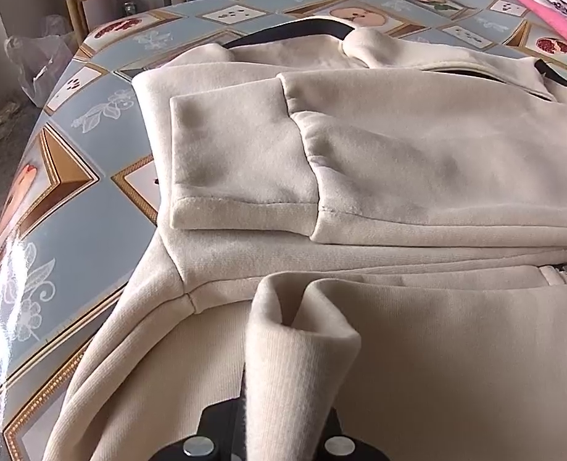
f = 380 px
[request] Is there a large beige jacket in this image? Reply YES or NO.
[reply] YES
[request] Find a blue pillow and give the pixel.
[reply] can't see any blue pillow
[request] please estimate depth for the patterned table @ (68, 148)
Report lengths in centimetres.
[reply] 23.1 cm
